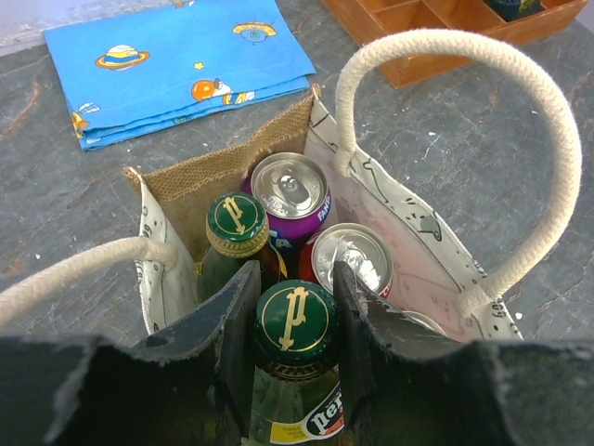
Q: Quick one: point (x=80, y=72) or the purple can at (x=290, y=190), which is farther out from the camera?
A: point (x=80, y=72)
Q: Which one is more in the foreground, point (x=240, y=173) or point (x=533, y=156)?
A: point (x=240, y=173)
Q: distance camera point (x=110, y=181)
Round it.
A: around 14 in
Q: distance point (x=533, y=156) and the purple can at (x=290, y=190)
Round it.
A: around 14 in
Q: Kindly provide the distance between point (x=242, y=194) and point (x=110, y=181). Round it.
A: around 10 in
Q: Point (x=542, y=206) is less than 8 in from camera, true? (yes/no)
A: no
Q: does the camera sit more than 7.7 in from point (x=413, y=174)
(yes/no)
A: yes
